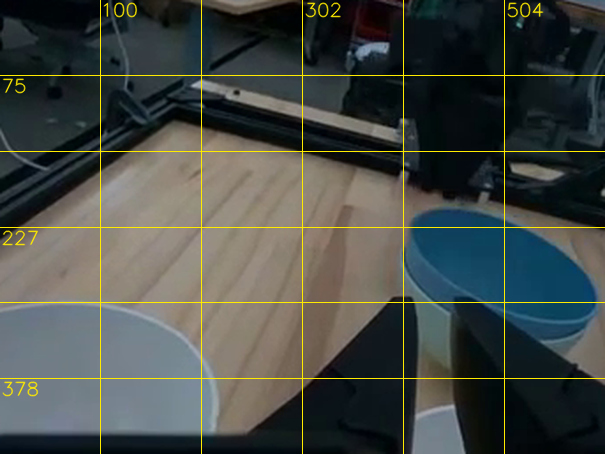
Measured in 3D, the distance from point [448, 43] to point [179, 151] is 423 millimetres.
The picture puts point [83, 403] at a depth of 352 millimetres.
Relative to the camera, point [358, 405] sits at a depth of 64 millimetres.
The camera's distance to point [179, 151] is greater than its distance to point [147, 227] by 162 millimetres.
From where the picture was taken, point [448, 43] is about 365 millimetres away.
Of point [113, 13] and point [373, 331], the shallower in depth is point [373, 331].
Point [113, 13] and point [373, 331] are 3305 millimetres apart.
